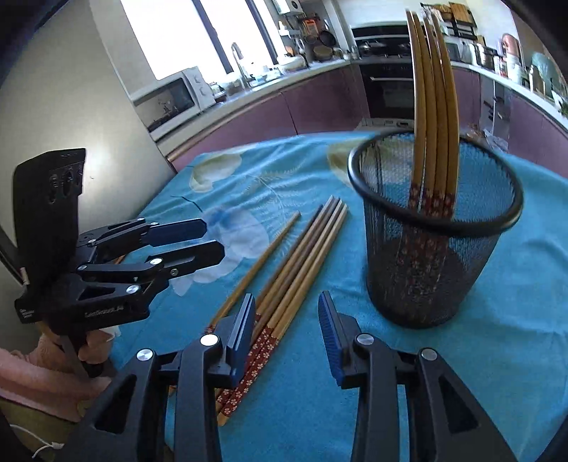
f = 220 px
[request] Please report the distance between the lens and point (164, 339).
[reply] 169 millimeters
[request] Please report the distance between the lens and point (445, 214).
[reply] 97 millimeters
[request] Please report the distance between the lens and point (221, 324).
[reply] 91 millimeters
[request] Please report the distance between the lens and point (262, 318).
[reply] 154 millimeters
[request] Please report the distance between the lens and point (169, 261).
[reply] 124 millimeters
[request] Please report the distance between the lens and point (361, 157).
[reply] 103 millimeters
